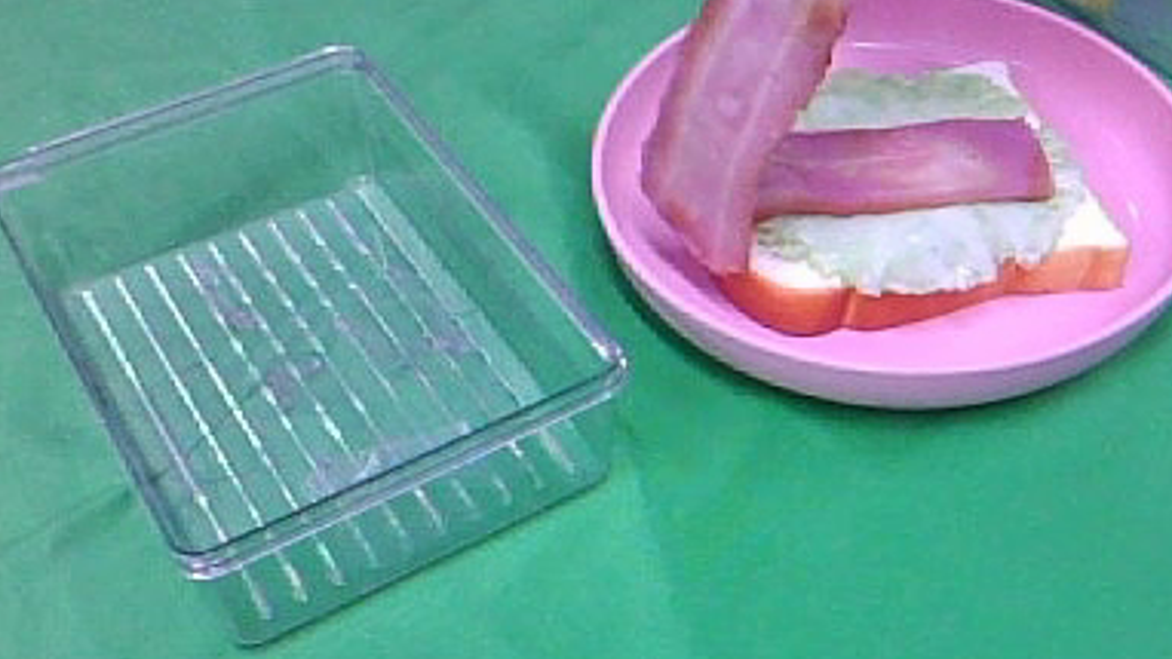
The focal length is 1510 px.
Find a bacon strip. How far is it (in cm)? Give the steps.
Position in the image: (759, 44)
Edges: (692, 30), (814, 89)
Apparent span = sqrt((814 - 692)^2 + (89 - 30)^2) = 136 px
True span: about 4.1 cm
Depth = focal length * true span / apparent span = 1510 * 4.1 / 136 = 45.5 cm
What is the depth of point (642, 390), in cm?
48.9
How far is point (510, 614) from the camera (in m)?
0.432
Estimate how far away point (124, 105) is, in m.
0.588
